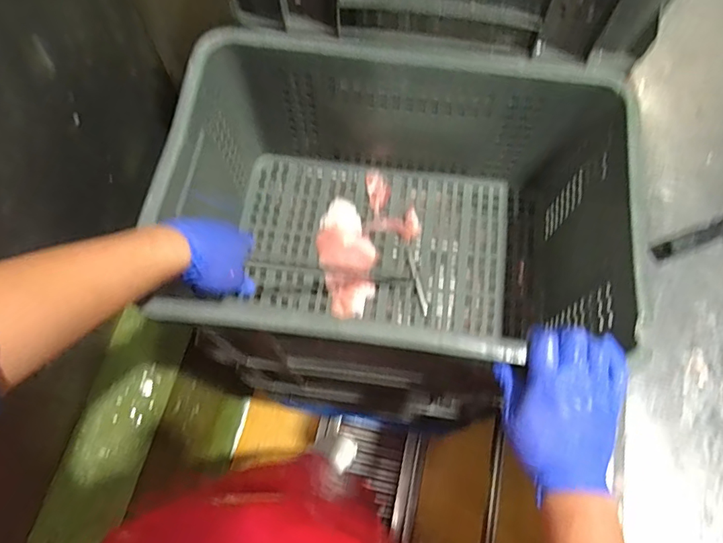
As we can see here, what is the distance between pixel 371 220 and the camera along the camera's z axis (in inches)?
30.34

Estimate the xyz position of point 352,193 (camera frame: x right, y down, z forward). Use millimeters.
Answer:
(-15, -126, 789)

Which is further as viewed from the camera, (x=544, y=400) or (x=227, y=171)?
(x=227, y=171)

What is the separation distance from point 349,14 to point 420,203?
30.2 cm

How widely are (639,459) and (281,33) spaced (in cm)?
66.3

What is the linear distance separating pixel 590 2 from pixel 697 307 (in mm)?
411

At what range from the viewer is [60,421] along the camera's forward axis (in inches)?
33.77

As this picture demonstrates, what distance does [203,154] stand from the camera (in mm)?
592

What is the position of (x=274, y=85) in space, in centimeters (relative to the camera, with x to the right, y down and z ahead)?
(-13.3, -28.5, 74.8)

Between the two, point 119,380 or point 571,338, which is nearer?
point 571,338

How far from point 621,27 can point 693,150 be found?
0.330 meters

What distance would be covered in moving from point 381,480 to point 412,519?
12.6 cm

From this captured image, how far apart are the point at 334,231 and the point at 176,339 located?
1.428ft

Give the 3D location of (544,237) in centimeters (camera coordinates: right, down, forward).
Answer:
(27.8, -5.2, 74.3)

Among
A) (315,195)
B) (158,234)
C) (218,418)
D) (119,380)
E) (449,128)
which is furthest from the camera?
(218,418)

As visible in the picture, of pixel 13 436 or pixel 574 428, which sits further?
pixel 13 436

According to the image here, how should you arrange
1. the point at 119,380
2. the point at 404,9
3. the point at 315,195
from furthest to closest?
the point at 119,380
the point at 315,195
the point at 404,9

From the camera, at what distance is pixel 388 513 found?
130.4 cm

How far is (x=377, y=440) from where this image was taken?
134.0cm

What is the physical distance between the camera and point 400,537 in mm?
1291

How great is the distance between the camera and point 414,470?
4.362ft

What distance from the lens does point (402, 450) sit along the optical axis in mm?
1342

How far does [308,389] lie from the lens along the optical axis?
899 mm
